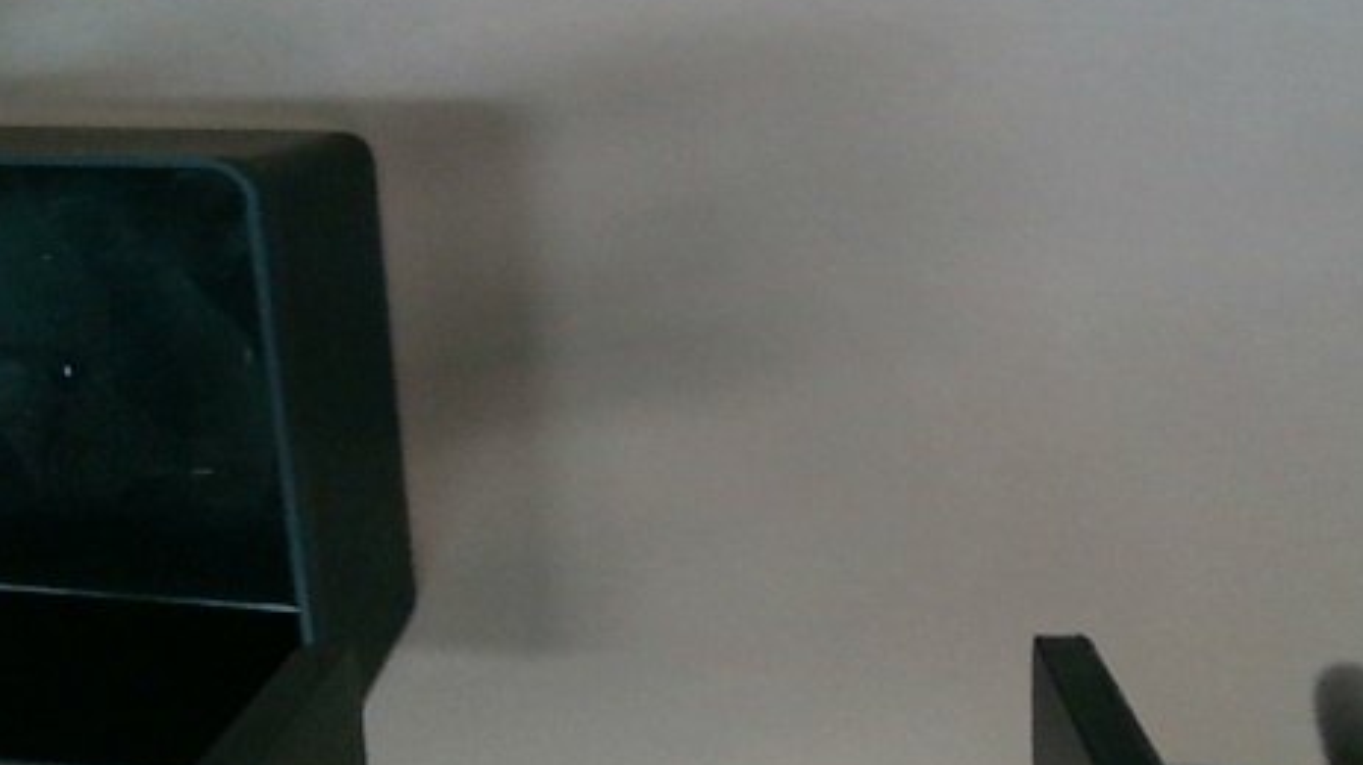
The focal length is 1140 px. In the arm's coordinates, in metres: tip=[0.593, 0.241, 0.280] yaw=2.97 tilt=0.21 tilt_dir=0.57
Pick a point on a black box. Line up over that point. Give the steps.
Black box: at (113, 481)
Spot straight below the gripper: (851, 212)
Error right in the image ≈ -0.313 m
Error up in the image ≈ -0.120 m
Image right, in the arm's axes = (cos(yaw), sin(yaw)) = (cos(2.97), sin(2.97)) = (-0.985, 0.171)
Image up, in the arm's axes = (-sin(yaw), cos(yaw)) = (-0.171, -0.985)
Move = error right × image right + error up × image up = -0.313 × (-0.985, 0.171) + (-0.120) × (-0.171, -0.985) = (0.329, 0.065) m
Target = tip + move = (0.593, 0.241) + (0.329, 0.065) = (0.922, 0.306) m
Length of the move = √(0.329² + 0.065²) = 0.335 m
Lined up already (within 0.02 m)? 0.335 ≥ 0.02, so no
